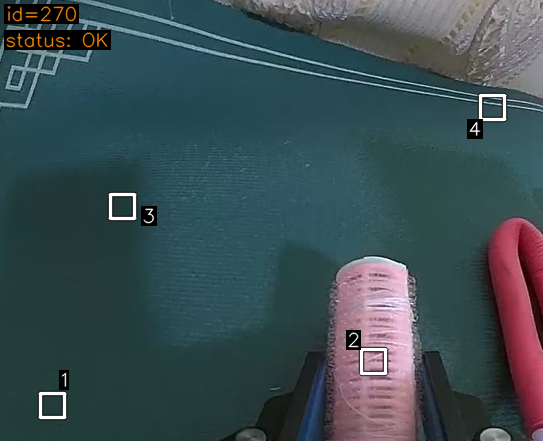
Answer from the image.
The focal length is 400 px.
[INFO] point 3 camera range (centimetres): 18.8
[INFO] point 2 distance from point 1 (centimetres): 11.6
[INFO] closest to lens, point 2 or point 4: point 2
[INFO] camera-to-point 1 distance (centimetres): 11.9
